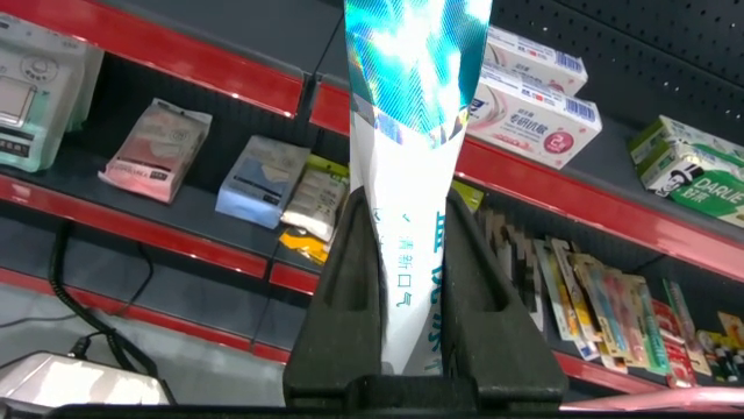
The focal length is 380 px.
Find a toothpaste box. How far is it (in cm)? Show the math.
Location: (530, 120)
Opposite edges: (520, 153), (546, 87)
Span in pixels = sqrt((546 - 520)^2 + (153 - 87)^2) = 71 px
Physical span ≈ 6.7 cm
Distance from the camera = focal length * physical span / span in pixels = 380 * 6.7 / 71 = 35.9 cm
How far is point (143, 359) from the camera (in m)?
1.03
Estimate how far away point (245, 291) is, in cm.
110.4
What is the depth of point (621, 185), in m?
0.42
